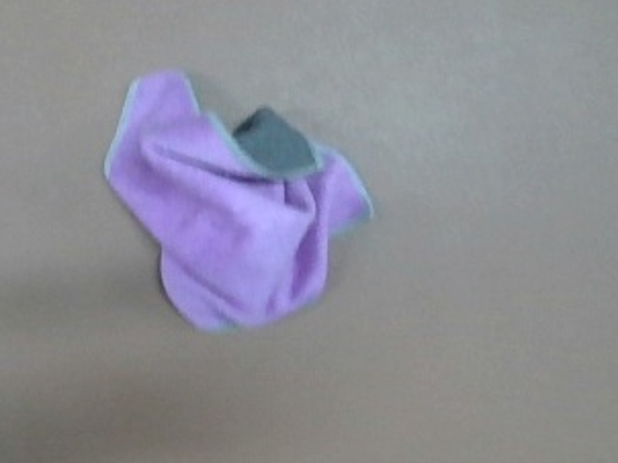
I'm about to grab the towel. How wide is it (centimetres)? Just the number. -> 16.5
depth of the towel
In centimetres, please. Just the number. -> 47.3
